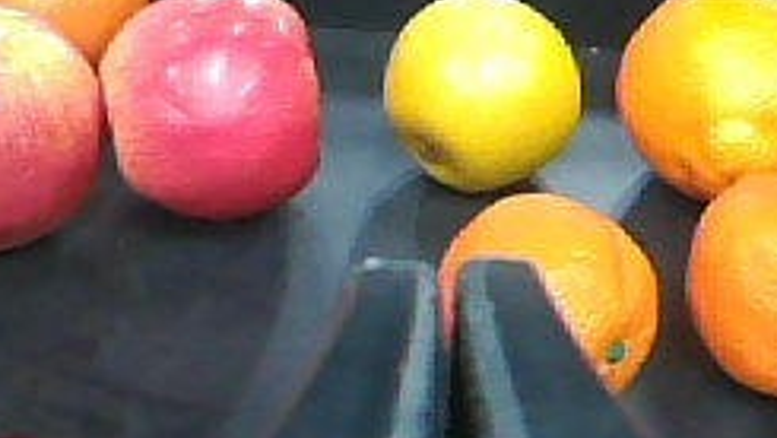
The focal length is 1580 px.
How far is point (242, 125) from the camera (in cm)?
59.6
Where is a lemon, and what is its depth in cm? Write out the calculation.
Position in the image: (483, 90)
Opposite edges: (412, 19), (551, 158)
Size in the image = √((551 − 412)² + (158 − 19)²) = 197 px
Real size ≈ 8.1 cm
Distance = focal length × real size ÷ size in the image = 1580 × 8.1 ÷ 197 = 65.0 cm
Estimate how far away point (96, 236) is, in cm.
62.9
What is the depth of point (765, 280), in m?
0.526
